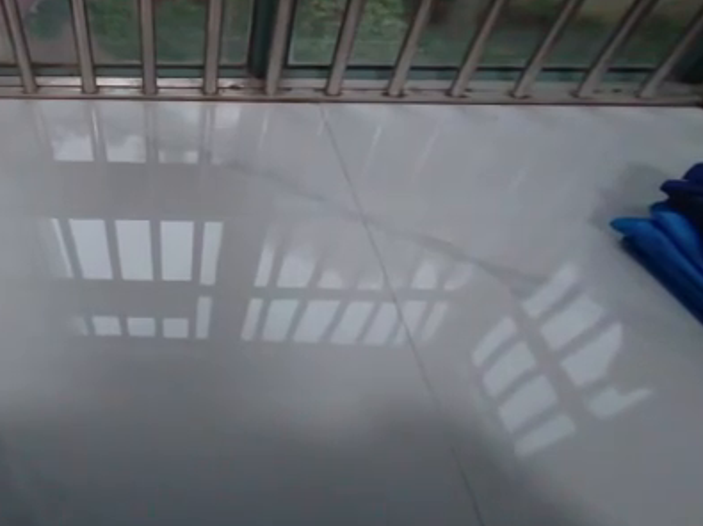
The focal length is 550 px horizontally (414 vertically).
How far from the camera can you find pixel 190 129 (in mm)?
935

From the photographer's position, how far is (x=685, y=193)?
0.778m

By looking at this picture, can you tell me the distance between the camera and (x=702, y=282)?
715 millimetres

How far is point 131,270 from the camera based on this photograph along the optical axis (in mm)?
1419

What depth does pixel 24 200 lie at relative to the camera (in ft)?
3.477

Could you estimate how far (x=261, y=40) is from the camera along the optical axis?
0.811 m

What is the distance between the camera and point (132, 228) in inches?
49.13

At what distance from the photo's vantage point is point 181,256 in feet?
4.490
